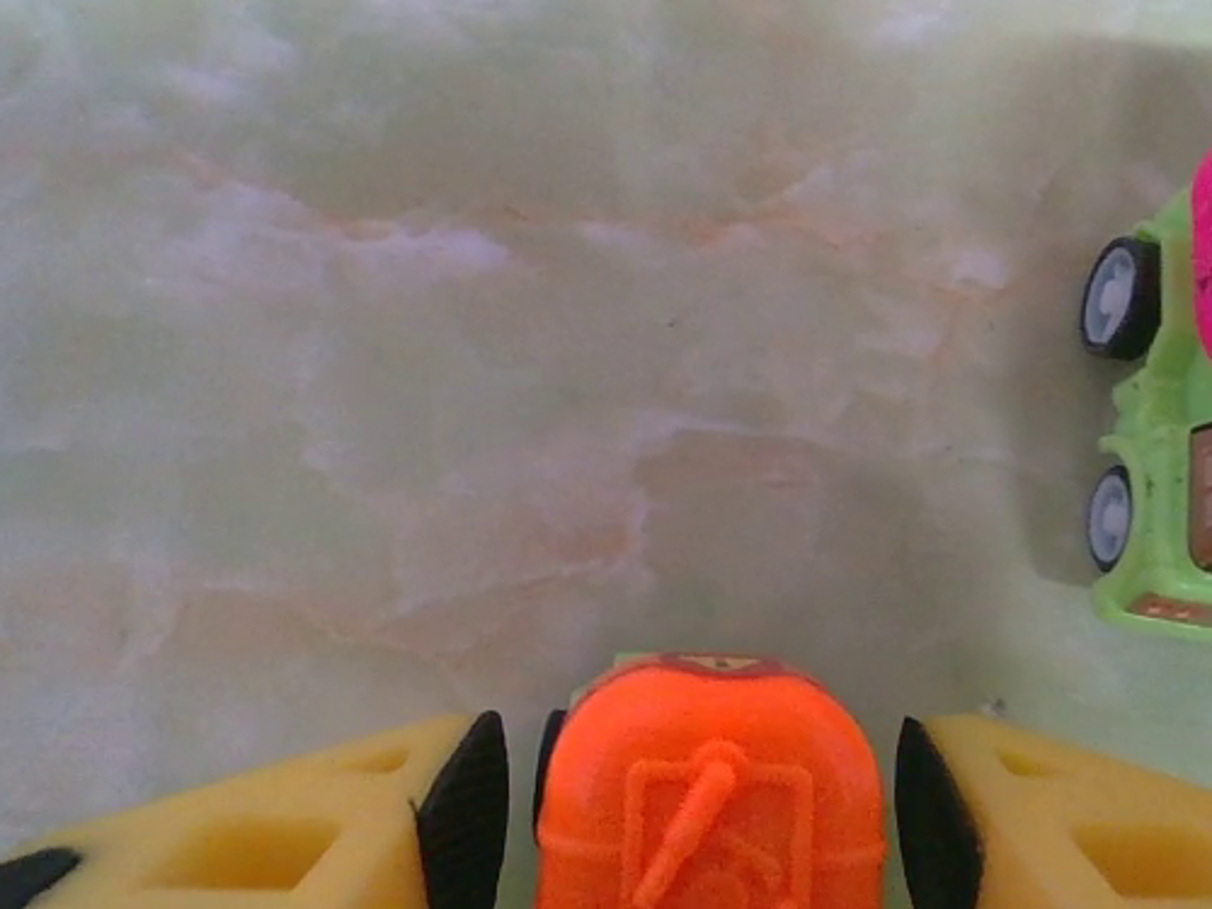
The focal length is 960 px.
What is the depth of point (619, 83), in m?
0.111
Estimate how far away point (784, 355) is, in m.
0.107
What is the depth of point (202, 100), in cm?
11.1
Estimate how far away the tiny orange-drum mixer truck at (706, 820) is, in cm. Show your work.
Physical size: about 2.4 cm
Endpoints: (539, 820), (881, 820)
Apparent size = 881 - 539 = 342 px
Depth = focal length * physical size / apparent size = 960 * 2.4 / 342 = 6.7 cm
